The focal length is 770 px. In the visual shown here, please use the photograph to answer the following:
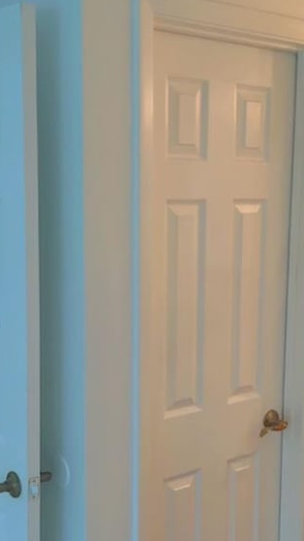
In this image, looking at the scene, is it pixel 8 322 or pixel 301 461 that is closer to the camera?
pixel 8 322

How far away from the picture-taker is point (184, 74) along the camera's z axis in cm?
199

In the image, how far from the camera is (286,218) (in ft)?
7.48

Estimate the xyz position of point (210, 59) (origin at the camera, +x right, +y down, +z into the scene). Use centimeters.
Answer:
(15, -55, 204)

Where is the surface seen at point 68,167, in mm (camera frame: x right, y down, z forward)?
(-189, -231, 1765)

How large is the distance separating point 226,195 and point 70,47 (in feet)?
2.03

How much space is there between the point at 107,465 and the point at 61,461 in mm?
120

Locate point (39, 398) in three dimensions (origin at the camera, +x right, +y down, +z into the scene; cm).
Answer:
(-26, 30, 177)

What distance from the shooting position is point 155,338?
201cm

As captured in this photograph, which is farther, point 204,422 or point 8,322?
point 204,422

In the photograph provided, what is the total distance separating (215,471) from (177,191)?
82 cm

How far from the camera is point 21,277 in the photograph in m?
1.74

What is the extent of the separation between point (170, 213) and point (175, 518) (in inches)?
33.6

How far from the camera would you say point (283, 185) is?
89.1 inches

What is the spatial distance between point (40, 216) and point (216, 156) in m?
0.53

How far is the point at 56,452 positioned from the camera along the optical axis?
188 centimetres

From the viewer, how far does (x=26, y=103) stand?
5.58 feet

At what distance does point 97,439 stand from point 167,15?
1014 mm

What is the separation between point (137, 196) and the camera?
1802 millimetres

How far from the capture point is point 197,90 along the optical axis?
203 centimetres
